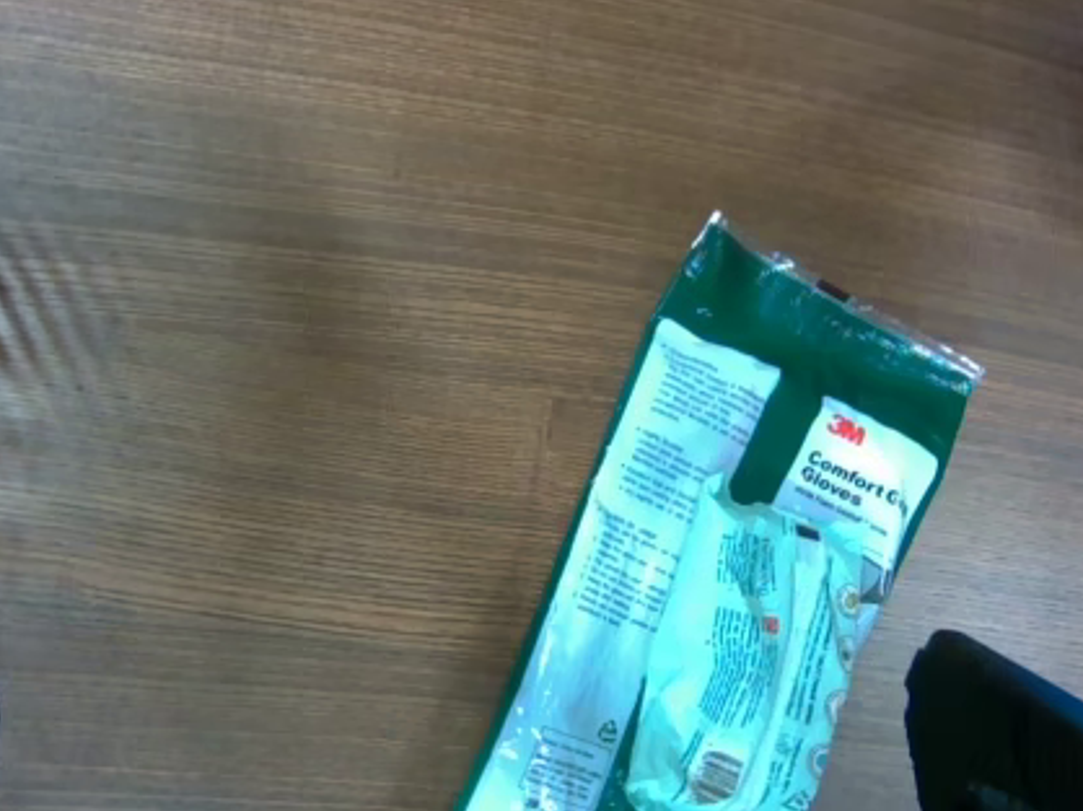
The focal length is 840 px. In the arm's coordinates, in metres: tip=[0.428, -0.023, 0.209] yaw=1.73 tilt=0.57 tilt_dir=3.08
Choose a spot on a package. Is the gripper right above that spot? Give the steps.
Package: pixel (788, 400)
Spot straight below the gripper: (381, 538)
Error right in the picture ≈ 0.155 m
Error up in the picture ≈ 0.053 m
Picture right, in the arm's axes = (cos(yaw), sin(yaw)) = (cos(1.73), sin(1.73)) = (-0.159, 0.987)
Picture up, in the arm's axes = (-sin(yaw), cos(yaw)) = (-0.987, -0.159)
Move = error right * picture right + error up * picture up = 0.155 * (-0.159, 0.987) + 0.053 * (-0.987, -0.159) = (-0.077, 0.145) m
Target = tip + move = (0.428, -0.023) + (-0.077, 0.145) = (0.351, 0.122) m
Distance to move = sqrt((-0.077)^2 + 0.145^2) = 0.164 m
Lined up (within 0.02 m)? 0.164 >= 0.02, so no
